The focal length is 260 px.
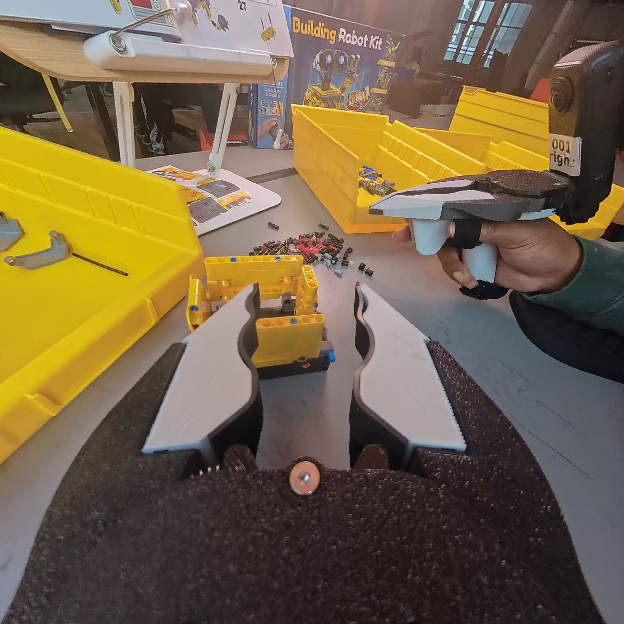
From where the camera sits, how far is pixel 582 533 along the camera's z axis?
0.542 feet

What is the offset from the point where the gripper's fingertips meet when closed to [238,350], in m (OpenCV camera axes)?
(-0.025, 0.027, -0.064)

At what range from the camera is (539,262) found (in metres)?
0.244

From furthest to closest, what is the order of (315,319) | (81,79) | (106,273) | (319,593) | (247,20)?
(247,20) → (106,273) → (81,79) → (315,319) → (319,593)

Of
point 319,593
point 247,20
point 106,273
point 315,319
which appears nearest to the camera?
point 319,593

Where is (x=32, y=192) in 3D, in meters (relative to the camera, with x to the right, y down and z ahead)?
(-0.255, -0.109, 0.239)

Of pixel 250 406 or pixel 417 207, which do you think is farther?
pixel 417 207

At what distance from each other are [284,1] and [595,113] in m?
0.591

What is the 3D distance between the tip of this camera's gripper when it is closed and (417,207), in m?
0.148

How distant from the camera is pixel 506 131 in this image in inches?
23.63

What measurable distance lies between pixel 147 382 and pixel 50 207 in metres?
0.275

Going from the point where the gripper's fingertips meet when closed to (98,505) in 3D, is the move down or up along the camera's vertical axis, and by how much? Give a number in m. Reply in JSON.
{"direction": "down", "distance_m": 0.052}

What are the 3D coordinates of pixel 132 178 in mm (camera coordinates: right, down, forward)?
(-135, -101, 197)

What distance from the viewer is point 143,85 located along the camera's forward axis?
5.355 feet

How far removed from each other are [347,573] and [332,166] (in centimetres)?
41.5

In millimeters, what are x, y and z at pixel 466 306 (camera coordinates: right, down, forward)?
(182, -6, 309)

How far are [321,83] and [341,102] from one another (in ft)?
0.209

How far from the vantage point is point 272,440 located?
17.7 cm

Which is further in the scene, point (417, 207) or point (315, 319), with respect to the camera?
point (417, 207)

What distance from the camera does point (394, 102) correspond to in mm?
881

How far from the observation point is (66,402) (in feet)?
0.486

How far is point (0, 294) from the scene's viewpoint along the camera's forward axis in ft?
0.719

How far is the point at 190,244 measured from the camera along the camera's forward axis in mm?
218

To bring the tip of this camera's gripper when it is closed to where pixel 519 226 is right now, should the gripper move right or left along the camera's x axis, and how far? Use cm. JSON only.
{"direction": "right", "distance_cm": 18.2}

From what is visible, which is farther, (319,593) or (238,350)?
(238,350)

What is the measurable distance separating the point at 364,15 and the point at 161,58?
0.559m

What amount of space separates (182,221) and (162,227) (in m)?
0.025
